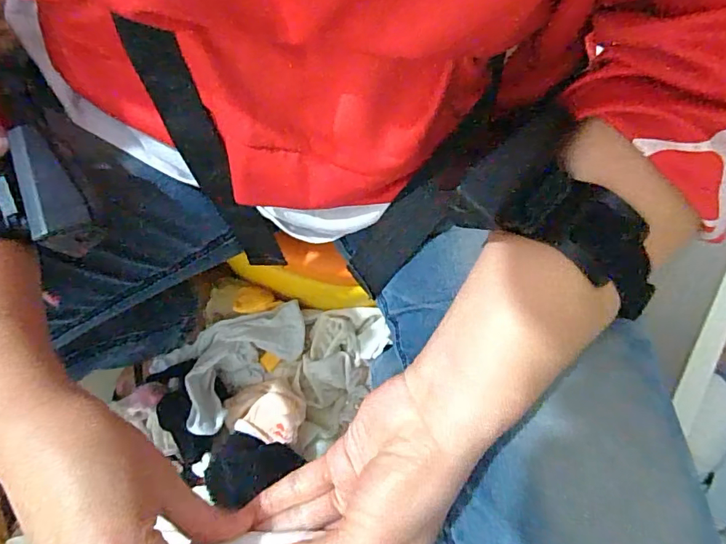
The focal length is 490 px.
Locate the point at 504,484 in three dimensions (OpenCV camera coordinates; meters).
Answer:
(0.068, 0.101, 0.233)

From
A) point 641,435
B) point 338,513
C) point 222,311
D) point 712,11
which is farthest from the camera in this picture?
point 222,311

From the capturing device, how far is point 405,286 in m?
0.317

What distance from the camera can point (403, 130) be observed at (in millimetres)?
259

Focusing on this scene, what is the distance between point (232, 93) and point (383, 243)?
0.436ft

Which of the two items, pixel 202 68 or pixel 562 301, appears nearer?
pixel 562 301

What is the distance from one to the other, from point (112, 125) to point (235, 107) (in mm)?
109

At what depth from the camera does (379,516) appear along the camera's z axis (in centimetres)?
21.5

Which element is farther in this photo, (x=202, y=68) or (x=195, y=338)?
(x=195, y=338)

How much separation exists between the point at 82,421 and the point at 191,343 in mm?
332

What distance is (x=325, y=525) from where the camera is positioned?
267mm

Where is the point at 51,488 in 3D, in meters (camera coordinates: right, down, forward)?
(-0.134, 0.093, 0.210)

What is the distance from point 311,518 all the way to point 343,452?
0.039 metres

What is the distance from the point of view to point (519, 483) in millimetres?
230

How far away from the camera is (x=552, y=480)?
0.731 ft

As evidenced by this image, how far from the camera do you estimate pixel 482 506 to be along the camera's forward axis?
0.777 ft

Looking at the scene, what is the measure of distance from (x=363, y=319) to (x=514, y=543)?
30.6 centimetres

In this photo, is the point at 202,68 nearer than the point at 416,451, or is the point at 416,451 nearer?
the point at 416,451

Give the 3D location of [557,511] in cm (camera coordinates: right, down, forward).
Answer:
(8.6, 10.6, 21.8)

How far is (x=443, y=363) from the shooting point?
234mm

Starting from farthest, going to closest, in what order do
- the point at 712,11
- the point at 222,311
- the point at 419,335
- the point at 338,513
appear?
the point at 222,311, the point at 419,335, the point at 338,513, the point at 712,11

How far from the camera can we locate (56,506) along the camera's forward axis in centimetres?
20.5

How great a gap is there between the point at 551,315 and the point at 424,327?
0.298ft
